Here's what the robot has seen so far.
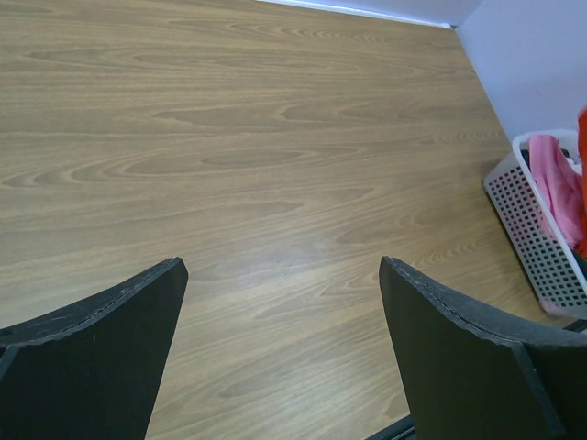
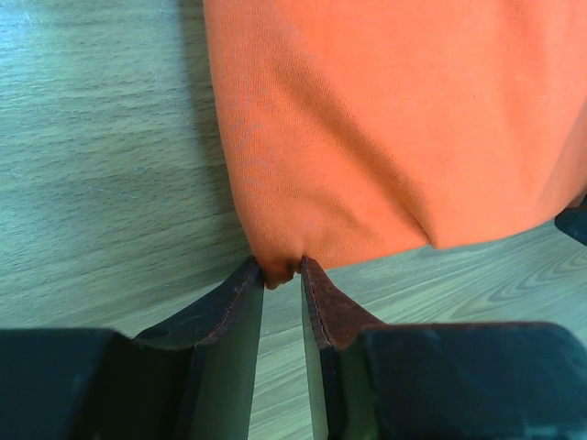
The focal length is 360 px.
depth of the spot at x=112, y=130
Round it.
0.11 m.
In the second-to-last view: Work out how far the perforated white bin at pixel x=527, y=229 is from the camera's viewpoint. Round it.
0.63 m.
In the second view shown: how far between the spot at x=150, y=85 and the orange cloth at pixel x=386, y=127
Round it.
0.08 m.
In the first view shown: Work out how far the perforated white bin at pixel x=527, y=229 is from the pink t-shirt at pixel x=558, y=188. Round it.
0.08 m.
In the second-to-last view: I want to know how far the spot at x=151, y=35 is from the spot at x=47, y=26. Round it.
0.12 m.
